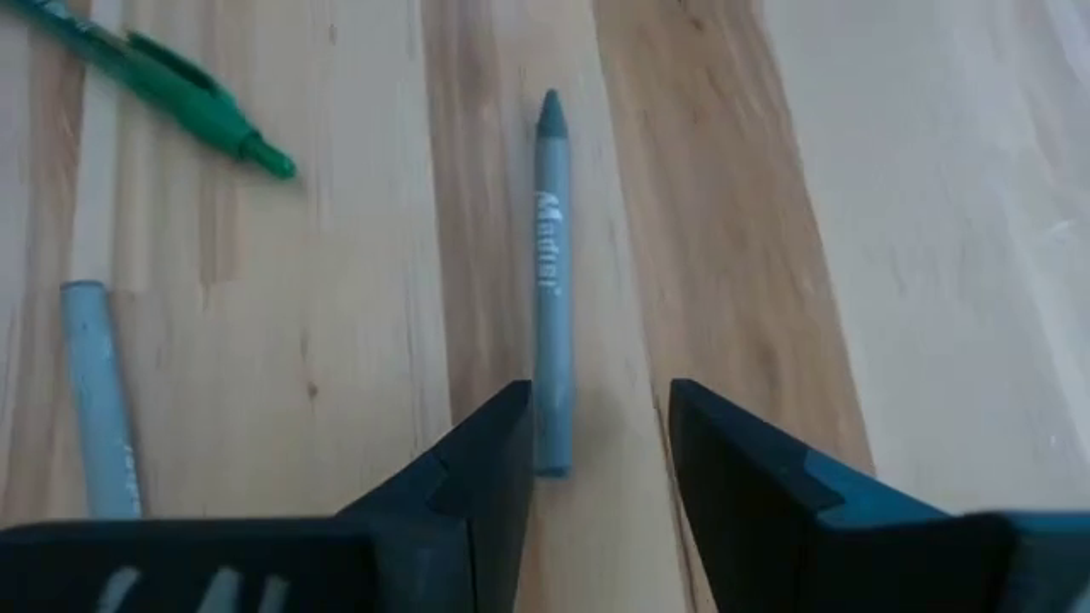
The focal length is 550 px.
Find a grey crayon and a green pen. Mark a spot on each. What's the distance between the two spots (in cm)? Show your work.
Grey crayon: pixel (549, 280), depth ≈ 12.1 cm
Green pen: pixel (162, 84), depth ≈ 13.0 cm
Offset in the image plane ≈ 10.3 cm
Depth offset = 13.0 - 12.1 = 0.9 cm
Total distance = √(offset in the image plane² + depth offset²) = √(10.3² + 0.9²) = 10.3 cm
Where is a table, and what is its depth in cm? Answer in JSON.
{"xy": [954, 203], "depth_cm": 12.7}
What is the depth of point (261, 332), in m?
0.124
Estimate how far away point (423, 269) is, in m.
0.126
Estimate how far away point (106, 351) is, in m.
0.120
